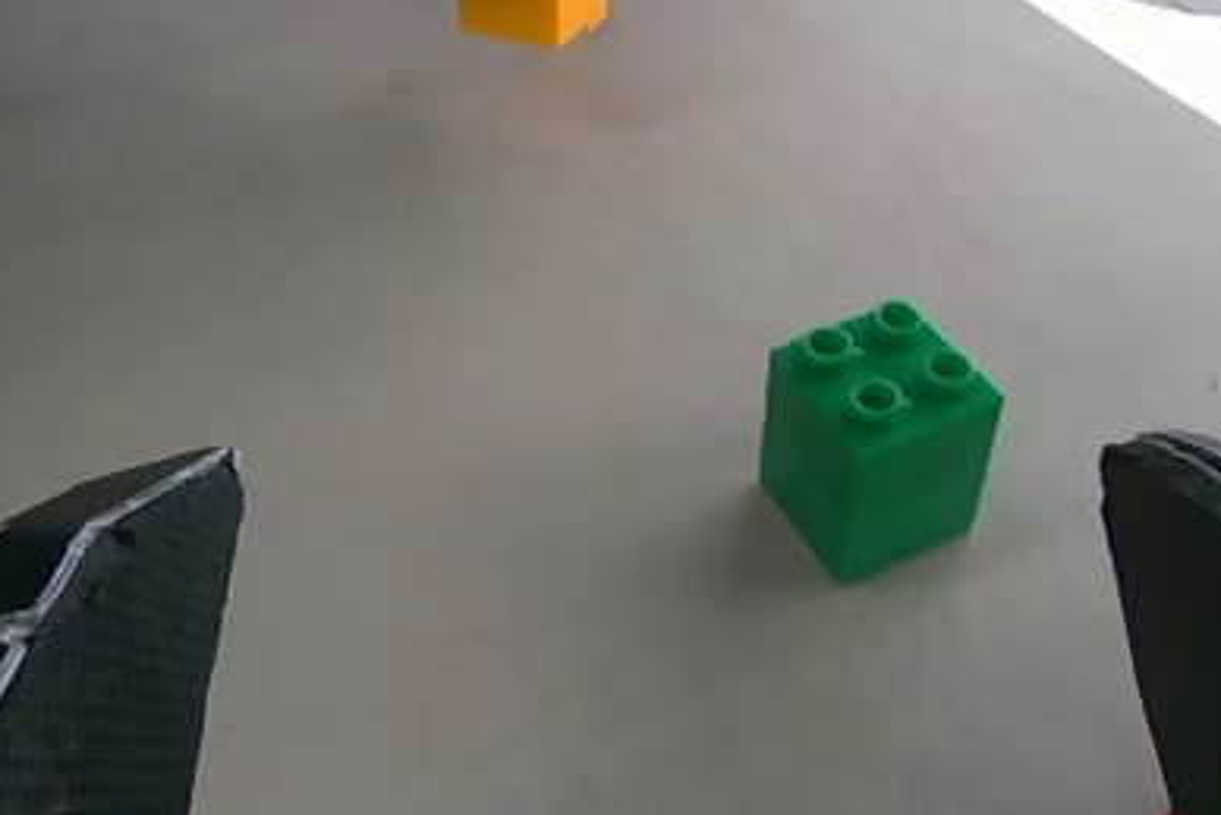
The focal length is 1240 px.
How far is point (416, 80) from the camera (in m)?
0.360
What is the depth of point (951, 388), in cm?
20.9
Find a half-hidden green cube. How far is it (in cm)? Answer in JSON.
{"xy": [879, 410], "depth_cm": 20.6}
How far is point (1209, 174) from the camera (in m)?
0.313
